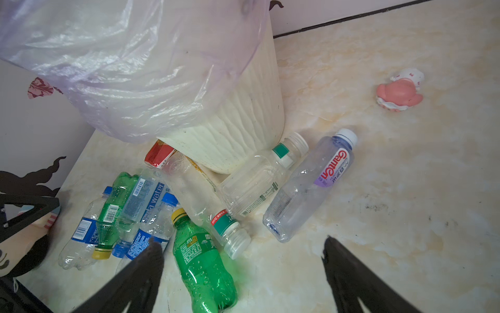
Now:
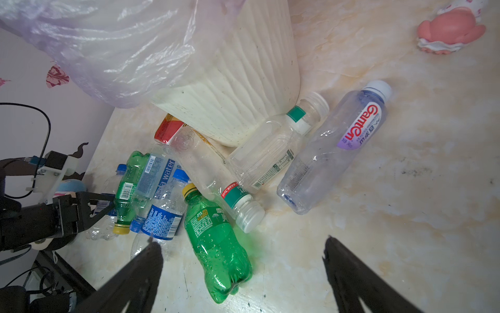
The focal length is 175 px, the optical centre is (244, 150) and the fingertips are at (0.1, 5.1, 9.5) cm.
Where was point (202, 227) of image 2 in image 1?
[192, 253]
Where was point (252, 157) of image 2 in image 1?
[240, 185]
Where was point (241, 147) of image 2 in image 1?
[231, 177]
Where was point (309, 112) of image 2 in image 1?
[292, 150]
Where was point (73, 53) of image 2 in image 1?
[98, 104]
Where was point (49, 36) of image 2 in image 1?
[82, 93]
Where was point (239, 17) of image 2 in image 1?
[239, 80]
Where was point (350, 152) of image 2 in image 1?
[325, 188]
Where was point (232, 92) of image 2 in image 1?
[227, 132]
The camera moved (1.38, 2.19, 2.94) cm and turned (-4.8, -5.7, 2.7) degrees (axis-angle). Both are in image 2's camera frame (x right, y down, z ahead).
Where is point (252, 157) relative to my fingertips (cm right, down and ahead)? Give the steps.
In image 1: (240, 185)
Lens distortion: small, but non-square pixels can throw off triangulation
Estimated depth ~ 25.4 cm
Right of the camera ~ 1.3 cm
Down from the camera ~ 0.9 cm
From the fingertips = (right, down, depth) - fingertips = (1.3, 0.9, 25.4) - (0.1, 5.1, 9.5) = (1.2, -4.2, 15.9) cm
Is that point where the fingertips would close? no
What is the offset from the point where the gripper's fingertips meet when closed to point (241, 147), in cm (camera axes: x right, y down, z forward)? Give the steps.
In image 1: (231, 177)
Lens distortion: small, but non-square pixels can throw off triangulation
Estimated depth ~ 26.8 cm
Right of the camera = (x - centre x) * depth / focal length = (241 - 244) * 26.8 / 175 = -0.5 cm
Down from the camera = (y - centre y) * depth / focal length = (147 - 150) * 26.8 / 175 = -0.5 cm
From the fingertips = (right, down, depth) - fingertips = (-0.5, -0.5, 26.8) - (0.1, 5.1, 9.5) = (-0.6, -5.6, 17.3) cm
Is that point where the fingertips would close? no
